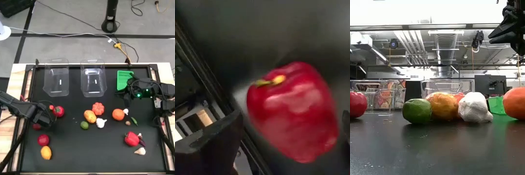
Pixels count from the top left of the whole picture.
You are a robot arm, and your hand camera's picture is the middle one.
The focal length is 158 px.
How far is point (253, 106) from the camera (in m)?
0.119
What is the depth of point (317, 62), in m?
0.151
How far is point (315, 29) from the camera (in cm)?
14.1
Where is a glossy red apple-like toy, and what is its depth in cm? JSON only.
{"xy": [292, 116], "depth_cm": 11.5}
